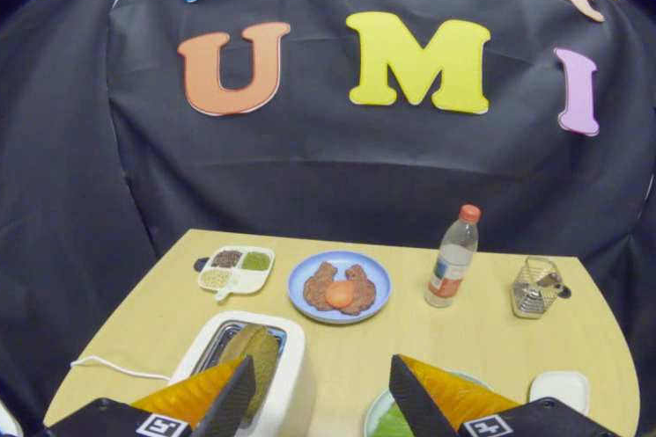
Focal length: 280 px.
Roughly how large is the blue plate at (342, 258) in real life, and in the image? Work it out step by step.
Real size ≈ 20.3 cm
Edges: (288, 287), (390, 287)
Apparent size = 390 − 288 = 102 px
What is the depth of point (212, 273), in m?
0.577
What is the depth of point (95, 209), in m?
0.635
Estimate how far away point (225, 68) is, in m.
0.566
